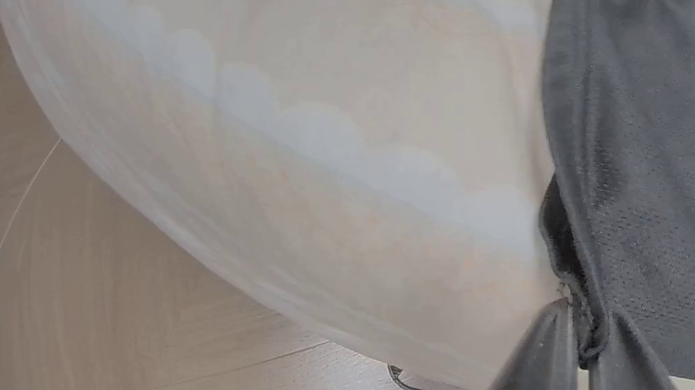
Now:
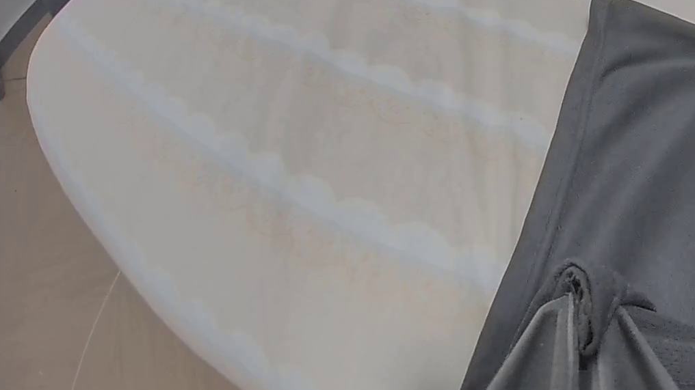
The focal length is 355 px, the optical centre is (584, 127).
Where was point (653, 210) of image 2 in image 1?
[665, 8]
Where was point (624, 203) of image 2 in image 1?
out of view
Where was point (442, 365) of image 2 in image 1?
[448, 81]
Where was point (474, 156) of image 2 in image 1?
out of view
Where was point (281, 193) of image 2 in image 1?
out of view
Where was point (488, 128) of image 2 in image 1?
out of view
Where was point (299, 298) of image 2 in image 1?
[283, 2]
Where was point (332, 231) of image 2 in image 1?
out of view
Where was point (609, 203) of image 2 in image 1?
out of view
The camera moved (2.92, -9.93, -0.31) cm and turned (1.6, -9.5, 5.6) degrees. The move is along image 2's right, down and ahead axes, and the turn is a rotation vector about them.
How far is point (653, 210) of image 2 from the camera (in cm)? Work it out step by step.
In image 1: (665, 8)
Lens distortion: small
Without the rotation = (665, 8) rotated by (-1.6, 9.5, -5.6) degrees = (716, 3)
Disparity in y = 3 − 210 = -207 px
Pixels from centre = 3 − 127 = -124 px
Depth = (focal length × move down − pixels from centre × move ahead) / disparity = (355 × (-9.93) − (-124) × (-0.31)) / (-207) = (-3525.15 − 38.44) / (-207) = -3563.59 / (-207) = 17.2 cm
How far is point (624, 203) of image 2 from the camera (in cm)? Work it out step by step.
In image 1: out of view, so can't triangulate
Estimated depth ≈ 16.3 cm
